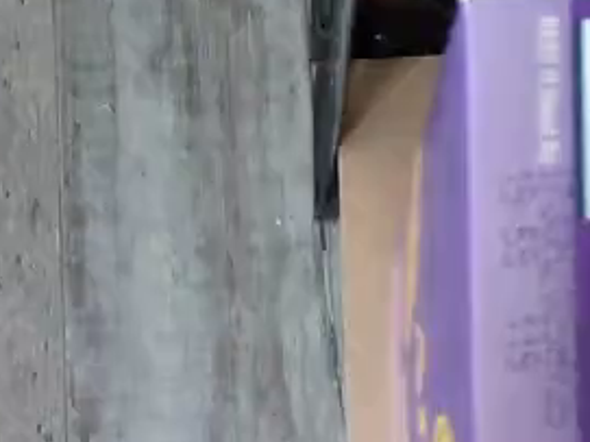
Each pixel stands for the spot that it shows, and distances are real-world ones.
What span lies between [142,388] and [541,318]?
0.284 meters

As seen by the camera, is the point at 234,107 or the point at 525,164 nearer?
the point at 525,164

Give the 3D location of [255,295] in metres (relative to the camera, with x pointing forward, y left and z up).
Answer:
(0.434, 0.013, -0.024)

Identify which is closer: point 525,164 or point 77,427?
point 525,164

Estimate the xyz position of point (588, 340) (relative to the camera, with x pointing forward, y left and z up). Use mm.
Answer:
(156, -35, -14)

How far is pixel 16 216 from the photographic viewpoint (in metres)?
0.437

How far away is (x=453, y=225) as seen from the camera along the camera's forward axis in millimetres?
177

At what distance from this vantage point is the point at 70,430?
424 mm

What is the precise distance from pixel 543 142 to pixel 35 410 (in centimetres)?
29.6

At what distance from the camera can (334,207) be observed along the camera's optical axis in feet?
1.400

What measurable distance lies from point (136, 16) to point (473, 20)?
0.982ft

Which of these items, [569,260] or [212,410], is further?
[212,410]

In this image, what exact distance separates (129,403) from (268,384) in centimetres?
4.6

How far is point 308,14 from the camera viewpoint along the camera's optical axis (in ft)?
1.486

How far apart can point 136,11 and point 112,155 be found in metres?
0.050

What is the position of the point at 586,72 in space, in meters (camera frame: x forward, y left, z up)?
(0.162, -0.035, 0.018)

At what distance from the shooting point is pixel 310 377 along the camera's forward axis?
0.429 metres

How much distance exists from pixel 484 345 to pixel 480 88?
0.104 ft

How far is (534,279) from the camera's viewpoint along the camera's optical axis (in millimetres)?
158

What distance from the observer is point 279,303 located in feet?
1.422

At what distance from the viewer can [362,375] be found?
35.7 centimetres
